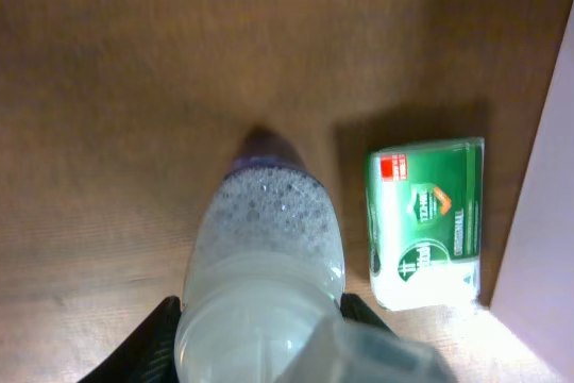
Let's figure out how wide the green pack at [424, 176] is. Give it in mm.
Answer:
56 mm.
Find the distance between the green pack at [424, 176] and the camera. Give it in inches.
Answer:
6.7 in.
